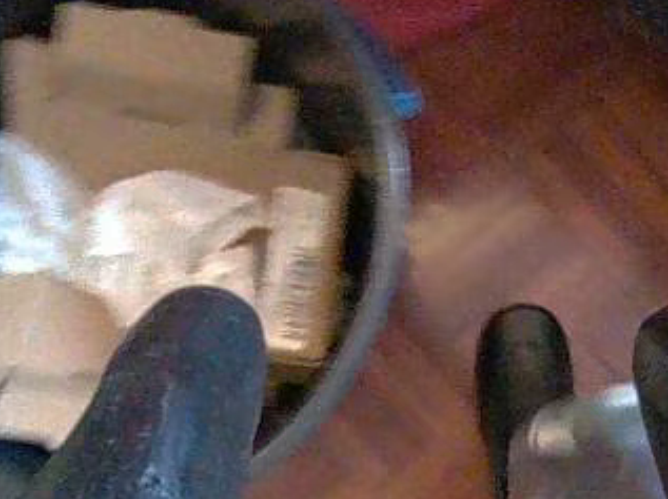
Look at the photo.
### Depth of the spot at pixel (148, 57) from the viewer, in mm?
About 495 mm from the camera.

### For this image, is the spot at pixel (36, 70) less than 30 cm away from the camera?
no

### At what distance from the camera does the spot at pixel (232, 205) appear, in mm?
518 mm, roughly.

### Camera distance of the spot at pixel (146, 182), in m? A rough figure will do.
0.52 m or so.

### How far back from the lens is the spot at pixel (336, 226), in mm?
Roughly 504 mm from the viewpoint.

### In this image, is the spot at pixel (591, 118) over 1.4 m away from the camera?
no

